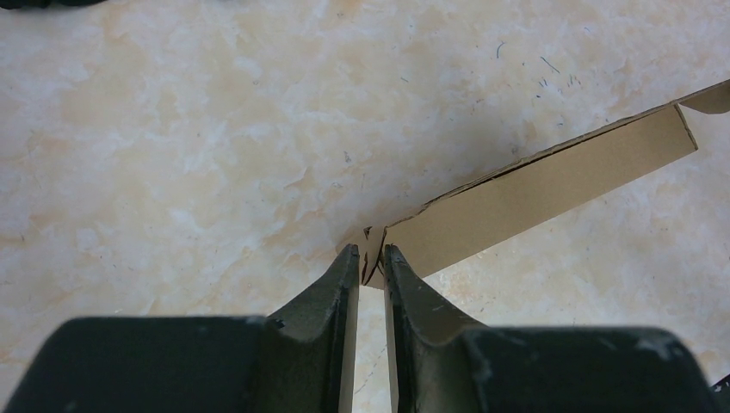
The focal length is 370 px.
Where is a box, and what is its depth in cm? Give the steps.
Location: (479, 214)
Endpoints: (530, 157), (556, 215)
Apparent size = sqrt((556 - 530)^2 + (215 - 157)^2) = 64 px
Real size: about 3.2 cm
Depth = focal length * real size / apparent size = 370 * 3.2 / 64 = 18.5 cm
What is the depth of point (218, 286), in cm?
27.5
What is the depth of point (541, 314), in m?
0.316
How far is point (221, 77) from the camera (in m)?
0.303
